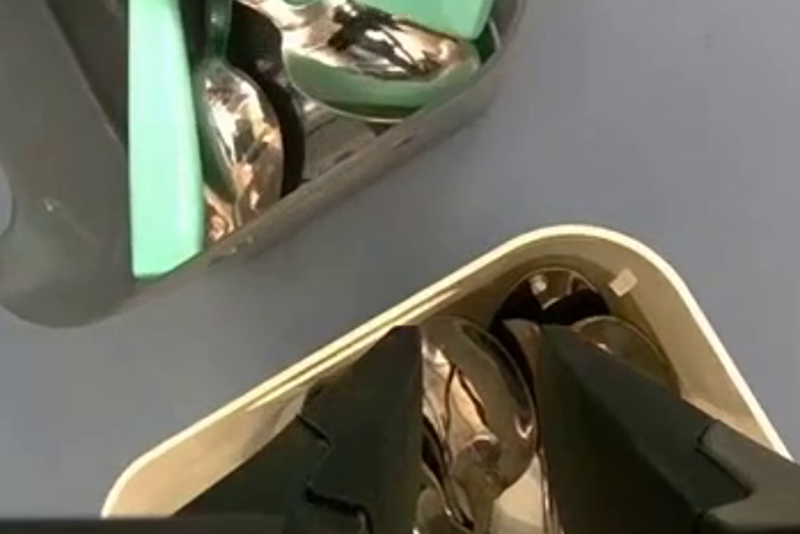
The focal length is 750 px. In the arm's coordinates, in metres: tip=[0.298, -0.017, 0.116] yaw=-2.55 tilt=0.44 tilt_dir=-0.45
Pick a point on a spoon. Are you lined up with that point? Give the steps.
Spoon: at (482, 413)
Where the gripper would land: (553, 311)
Error right in the image ≈ -0.015 m
Error up in the image ≈ -0.024 m
Image right, in the arm's axes = (cos(yaw), sin(yaw)) = (cos(-2.55), sin(-2.55)) = (-0.830, -0.558)
Image up, in the arm's axes = (-sin(yaw), cos(yaw)) = (0.558, -0.830)
Move = error right × image right + error up × image up = -0.015 × (-0.830, -0.558) + (-0.024) × (0.558, -0.830) = (-0.001, 0.028) m
New position = tip + move = (0.298, -0.017) + (-0.001, 0.028) = (0.297, 0.011) m
Distance to move = √((-0.001)² + 0.028²) = 0.028 m
Lined up (within 0.02 m)? 0.028 ≥ 0.02, so no
